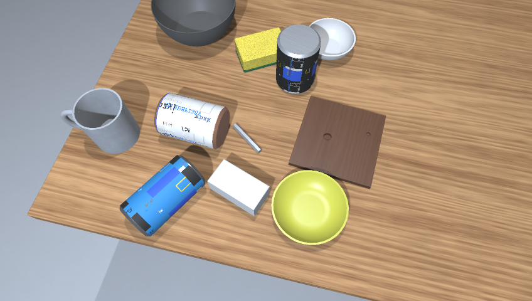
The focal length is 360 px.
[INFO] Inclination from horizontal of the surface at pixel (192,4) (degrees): 52
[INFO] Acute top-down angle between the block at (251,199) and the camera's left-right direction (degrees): 33
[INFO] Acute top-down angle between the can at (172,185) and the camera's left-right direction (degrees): 47
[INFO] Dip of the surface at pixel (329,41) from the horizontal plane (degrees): 2
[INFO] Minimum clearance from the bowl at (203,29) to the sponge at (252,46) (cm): 2
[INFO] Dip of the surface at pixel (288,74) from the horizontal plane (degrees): 90
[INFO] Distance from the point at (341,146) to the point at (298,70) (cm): 15
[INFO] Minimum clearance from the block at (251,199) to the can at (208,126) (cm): 3
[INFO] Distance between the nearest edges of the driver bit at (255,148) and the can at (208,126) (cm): 1
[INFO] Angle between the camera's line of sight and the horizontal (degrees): 64
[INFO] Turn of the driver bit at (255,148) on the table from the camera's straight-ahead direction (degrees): 41
